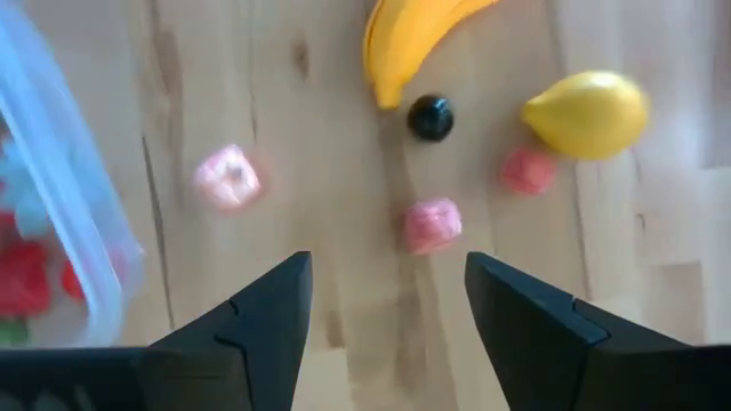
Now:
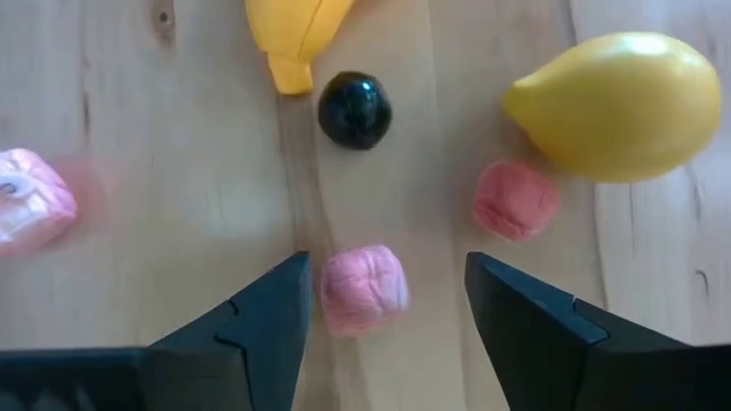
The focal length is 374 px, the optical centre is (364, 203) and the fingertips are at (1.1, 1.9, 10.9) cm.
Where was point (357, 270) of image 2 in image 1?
[429, 212]
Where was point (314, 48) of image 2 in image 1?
[404, 79]
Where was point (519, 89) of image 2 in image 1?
[531, 105]
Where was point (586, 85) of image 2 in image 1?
[571, 104]
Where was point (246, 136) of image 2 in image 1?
[358, 135]
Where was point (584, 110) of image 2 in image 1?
[570, 118]
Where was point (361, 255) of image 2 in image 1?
[431, 203]
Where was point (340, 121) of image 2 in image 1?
[426, 128]
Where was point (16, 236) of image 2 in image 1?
[241, 200]
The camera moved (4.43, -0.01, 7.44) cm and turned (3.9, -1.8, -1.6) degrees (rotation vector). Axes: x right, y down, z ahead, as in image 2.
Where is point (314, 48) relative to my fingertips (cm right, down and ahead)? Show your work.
In image 1: (404, 79)
Lens distortion: small
With the camera's turn undone = (404, 79) rotated by (-3.9, 1.8, 1.6) degrees = (418, 108)
Disparity in x = 418 - 314 = 104 px
Pixels from centre = 418 - 364 = 54 px
Depth = (focal length * move right - pixels from centre * move ahead) / disparity = (374 * 4.43 - 54 * 7.44) / 104 = (1656.82 - 401.76) / 104 = 1255.06 / 104 = 12.1 cm
Right of the camera = (x - centre x) * depth / focal length = (314 - 364) * 12.1 / 374 = -1.6 cm
Down from the camera = (y - centre y) * depth / focal length = (48 - 203) * 12.1 / 374 = -5.0 cm
Offset = (right, down, depth) - fingertips = (-1.6, -5.0, 12.1) - (1.1, 1.9, 10.9) = (-2.7, -6.9, 1.2) cm
If I closed now, would that point be between the fingertips? no
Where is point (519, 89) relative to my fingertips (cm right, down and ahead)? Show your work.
In image 1: (531, 105)
Lens distortion: small
With the camera's turn undone = (531, 105) rotated by (-3.9, 1.8, 1.6) degrees = (545, 135)
Disparity in y = 135 - 89 = 46 px
Pixels from centre = 135 - 203 = -68 px
Depth = (focal length * move down - pixels from centre * move ahead) / disparity = (374 * (-0.01) - (-68) * 7.44) / 46 = (-3.74 - (-505.92)) / 46 = 502.18 / 46 = 10.9 cm
Right of the camera = (x - centre x) * depth / focal length = (519 - 364) * 10.9 / 374 = 4.5 cm
Down from the camera = (y - centre y) * depth / focal length = (89 - 203) * 10.9 / 374 = -3.3 cm
Offset = (right, down, depth) - fingertips = (4.5, -3.3, 10.9) - (1.1, 1.9, 10.9) = (3.4, -5.2, 0.0) cm
If I closed now, would that point be between the fingertips? no
